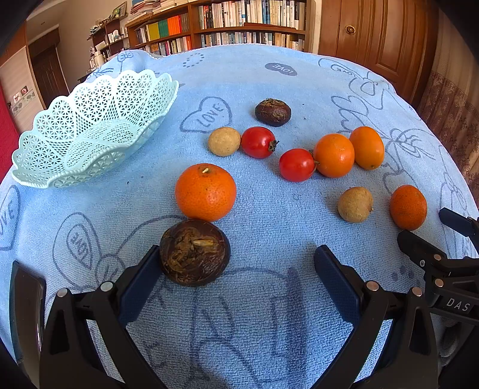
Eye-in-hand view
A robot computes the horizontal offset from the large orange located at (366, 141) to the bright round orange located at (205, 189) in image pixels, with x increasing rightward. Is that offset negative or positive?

negative

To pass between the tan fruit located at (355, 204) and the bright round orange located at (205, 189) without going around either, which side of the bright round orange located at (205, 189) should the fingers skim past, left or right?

right

